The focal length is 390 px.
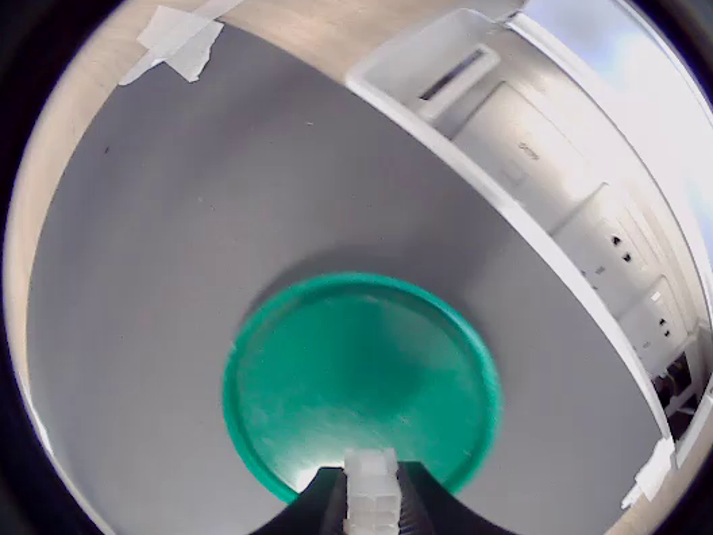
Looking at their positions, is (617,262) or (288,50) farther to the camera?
(617,262)

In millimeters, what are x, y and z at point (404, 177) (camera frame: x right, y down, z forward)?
(14, -27, 113)

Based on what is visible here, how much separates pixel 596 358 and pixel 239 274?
12.6 centimetres

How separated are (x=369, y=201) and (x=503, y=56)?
0.161 m

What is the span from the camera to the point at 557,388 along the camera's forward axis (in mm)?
108

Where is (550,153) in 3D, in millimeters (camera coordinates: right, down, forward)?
(118, -72, 198)

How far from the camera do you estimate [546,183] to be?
0.207m

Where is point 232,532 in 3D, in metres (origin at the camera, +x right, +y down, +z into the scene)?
(-0.058, 0.114, 0.108)

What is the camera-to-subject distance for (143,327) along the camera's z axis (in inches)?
4.41

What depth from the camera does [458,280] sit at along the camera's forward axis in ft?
0.365

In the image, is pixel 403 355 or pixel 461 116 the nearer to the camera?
pixel 403 355

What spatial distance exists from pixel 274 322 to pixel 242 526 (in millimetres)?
95

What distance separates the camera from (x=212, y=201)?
0.114 m

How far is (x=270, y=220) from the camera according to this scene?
0.371 ft

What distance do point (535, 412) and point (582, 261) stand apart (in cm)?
15.1

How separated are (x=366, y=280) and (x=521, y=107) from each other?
167 millimetres

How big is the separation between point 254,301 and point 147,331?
1.82 inches

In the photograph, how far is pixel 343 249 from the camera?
0.368ft

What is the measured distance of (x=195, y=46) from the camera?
118mm

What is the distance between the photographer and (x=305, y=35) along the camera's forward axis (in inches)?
4.64

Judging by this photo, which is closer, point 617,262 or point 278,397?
point 278,397
